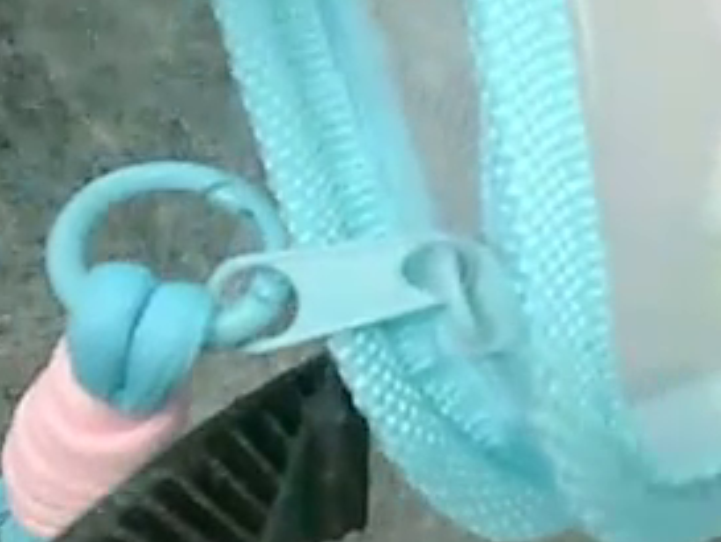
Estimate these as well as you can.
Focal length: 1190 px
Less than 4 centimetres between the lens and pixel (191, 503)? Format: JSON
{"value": false}
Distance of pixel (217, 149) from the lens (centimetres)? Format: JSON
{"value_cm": 20.9}
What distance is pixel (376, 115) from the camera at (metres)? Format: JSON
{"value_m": 0.128}
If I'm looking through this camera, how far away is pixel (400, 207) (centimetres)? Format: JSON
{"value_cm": 12.8}
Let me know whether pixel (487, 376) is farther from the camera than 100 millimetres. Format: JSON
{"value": true}
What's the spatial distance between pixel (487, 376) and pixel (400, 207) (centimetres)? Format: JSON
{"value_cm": 2.0}
